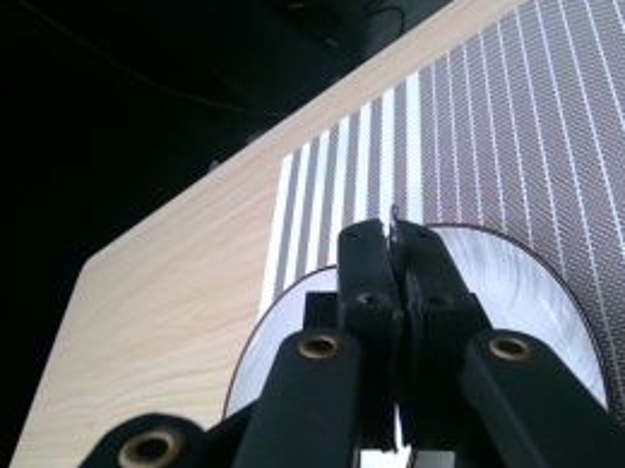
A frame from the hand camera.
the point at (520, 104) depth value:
11 inches
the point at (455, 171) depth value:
12 inches
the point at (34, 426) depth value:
26 inches
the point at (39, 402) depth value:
28 inches
